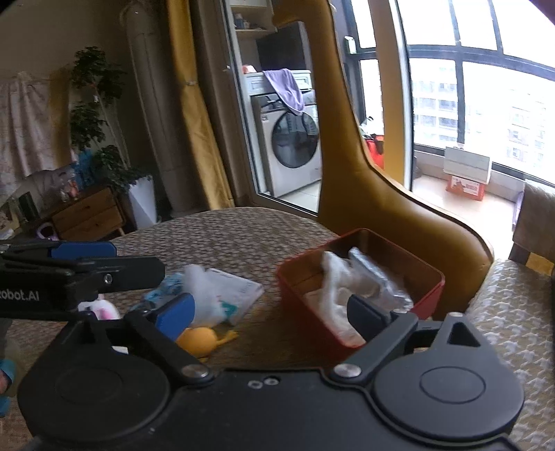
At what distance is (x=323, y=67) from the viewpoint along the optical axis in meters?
0.662

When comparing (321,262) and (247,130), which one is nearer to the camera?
(321,262)

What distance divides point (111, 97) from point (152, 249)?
5.133 feet

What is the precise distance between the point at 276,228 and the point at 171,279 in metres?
0.267

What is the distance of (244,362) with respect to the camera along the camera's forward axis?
1.036 ft

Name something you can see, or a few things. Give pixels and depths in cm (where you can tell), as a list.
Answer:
- pink-white toy (101,311): 34.1 cm
- red box (427,295)
- tall mustard giraffe-shaped chair (375,194): 72.2 cm
- yellow soft toy (201,342): 32.0 cm
- white cloth (333,278): 31.3 cm
- crinkled clear bag (375,274)

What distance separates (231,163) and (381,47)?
127.2 cm

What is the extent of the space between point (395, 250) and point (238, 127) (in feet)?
4.889

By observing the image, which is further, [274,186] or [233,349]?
[274,186]

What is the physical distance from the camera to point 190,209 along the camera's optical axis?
193.6 centimetres

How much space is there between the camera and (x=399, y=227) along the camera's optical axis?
659 millimetres

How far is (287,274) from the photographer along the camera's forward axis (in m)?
0.394

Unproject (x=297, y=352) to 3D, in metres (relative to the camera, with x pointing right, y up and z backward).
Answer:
(0.033, -0.153, -0.319)

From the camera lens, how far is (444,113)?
174.3 cm

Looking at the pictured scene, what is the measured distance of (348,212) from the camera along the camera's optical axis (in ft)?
2.649

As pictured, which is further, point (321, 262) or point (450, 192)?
point (450, 192)

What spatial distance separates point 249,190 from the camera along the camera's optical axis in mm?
1869

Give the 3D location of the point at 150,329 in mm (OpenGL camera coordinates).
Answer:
(-40, -31, -75)
